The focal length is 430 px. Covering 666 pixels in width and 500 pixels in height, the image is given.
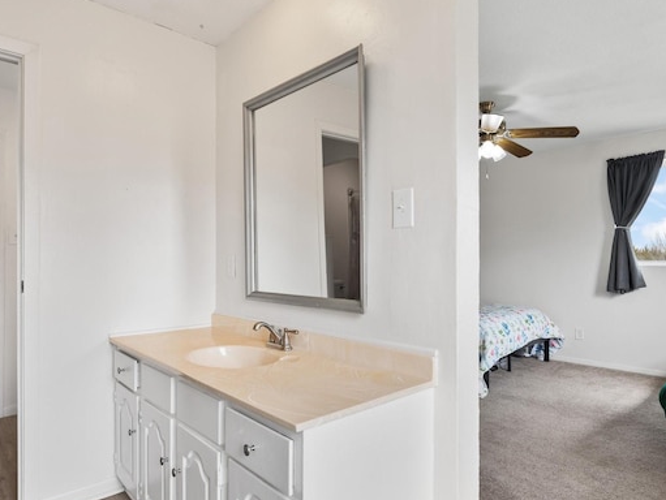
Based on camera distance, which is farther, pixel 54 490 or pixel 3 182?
pixel 3 182

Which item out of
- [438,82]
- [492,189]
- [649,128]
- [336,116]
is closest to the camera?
[438,82]

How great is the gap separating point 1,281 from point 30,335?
175 centimetres

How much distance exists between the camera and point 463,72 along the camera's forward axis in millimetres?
1296

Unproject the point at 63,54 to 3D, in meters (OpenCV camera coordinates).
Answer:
(-1.24, -0.90, 2.03)

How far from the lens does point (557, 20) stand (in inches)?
89.2

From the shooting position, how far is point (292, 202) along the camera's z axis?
1948 mm

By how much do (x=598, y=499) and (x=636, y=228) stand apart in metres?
3.28

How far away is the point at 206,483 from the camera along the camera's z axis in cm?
136

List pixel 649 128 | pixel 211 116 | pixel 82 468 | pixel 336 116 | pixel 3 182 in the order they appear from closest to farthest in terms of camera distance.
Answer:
pixel 336 116, pixel 82 468, pixel 211 116, pixel 3 182, pixel 649 128

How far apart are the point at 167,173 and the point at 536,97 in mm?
2788

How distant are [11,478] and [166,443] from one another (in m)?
1.31

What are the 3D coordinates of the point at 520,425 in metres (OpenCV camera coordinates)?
(1.31, 1.22, 2.89)

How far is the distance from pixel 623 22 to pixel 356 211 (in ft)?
6.43

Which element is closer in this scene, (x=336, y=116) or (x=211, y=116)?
(x=336, y=116)

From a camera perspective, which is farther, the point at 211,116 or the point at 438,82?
the point at 211,116

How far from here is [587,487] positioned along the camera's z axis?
208 centimetres

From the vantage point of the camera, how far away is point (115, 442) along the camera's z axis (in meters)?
2.09

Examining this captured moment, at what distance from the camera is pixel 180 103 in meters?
2.37

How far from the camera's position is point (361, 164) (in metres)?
1.53

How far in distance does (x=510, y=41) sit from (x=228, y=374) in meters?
2.40

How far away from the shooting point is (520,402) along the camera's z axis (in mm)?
3336

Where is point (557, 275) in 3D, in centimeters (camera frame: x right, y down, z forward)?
(259, 30, 484)
